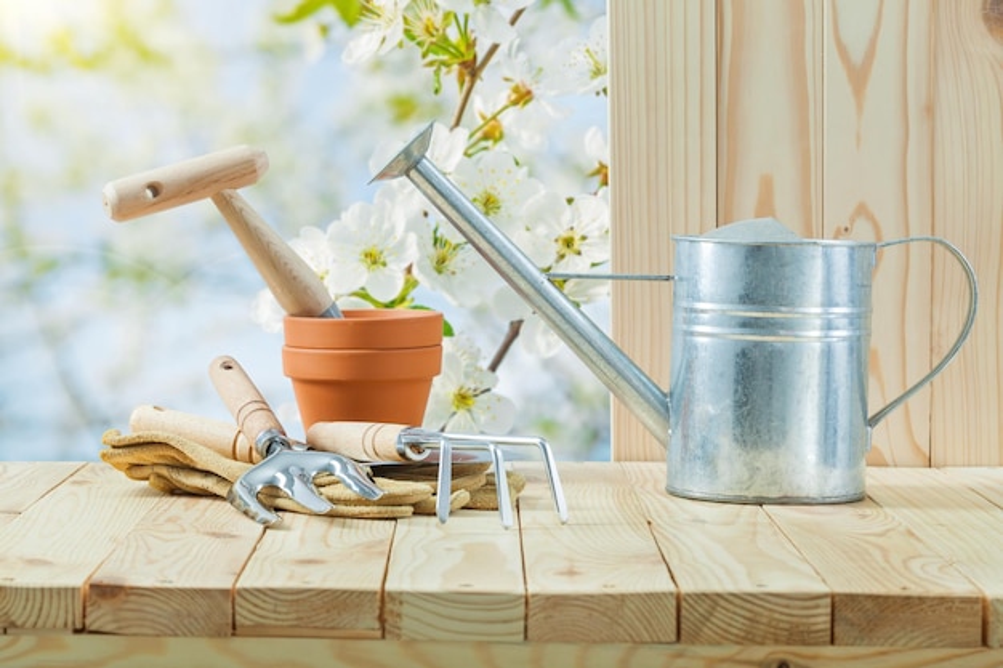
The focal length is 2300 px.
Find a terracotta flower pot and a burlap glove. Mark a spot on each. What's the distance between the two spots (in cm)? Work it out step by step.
Terracotta flower pot: pixel (364, 364), depth ≈ 142.5 cm
Burlap glove: pixel (223, 471), depth ≈ 134.8 cm
Difference in the image plane ≈ 10.0 cm
Depth difference = 142.5 - 134.8 = 7.7 cm
Distance = √(difference in the image plane² + depth difference²) = √(10.0² + 7.7²) = 12.6 cm
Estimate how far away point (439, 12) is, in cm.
165.2
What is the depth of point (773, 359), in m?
1.323
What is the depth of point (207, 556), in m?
1.206
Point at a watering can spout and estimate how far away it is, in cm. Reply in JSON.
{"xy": [534, 289], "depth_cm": 136.7}
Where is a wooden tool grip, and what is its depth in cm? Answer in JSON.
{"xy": [183, 181], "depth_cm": 138.7}
